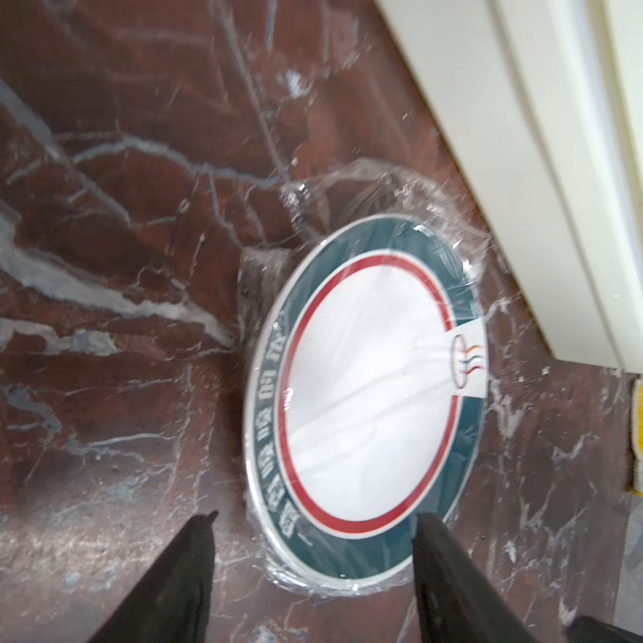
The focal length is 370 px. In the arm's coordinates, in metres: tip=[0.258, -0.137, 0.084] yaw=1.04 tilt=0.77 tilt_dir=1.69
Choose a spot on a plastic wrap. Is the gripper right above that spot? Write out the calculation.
Plastic wrap: pixel (360, 312)
Going straight down, the gripper lands at: (204, 448)
Gap right in the image ≈ 0.081 m
Gap up in the image ≈ 0.053 m
Image right, in the arm's axes = (cos(yaw), sin(yaw)) = (cos(1.04), sin(1.04)) = (0.506, 0.862)
Image up, in the arm's axes = (-sin(yaw), cos(yaw)) = (-0.862, 0.506)
Move = gap right * image right + gap up * image up = 0.081 * (0.506, 0.862) + 0.053 * (-0.862, 0.506) = (-0.005, 0.097) m
Target = tip + move = (0.258, -0.137) + (-0.005, 0.097) = (0.253, -0.040) m
Length of the move = sqrt((-0.005)^2 + 0.097^2) = 0.097 m
Lined up (within 0.02 m)? 0.097 >= 0.02, so no
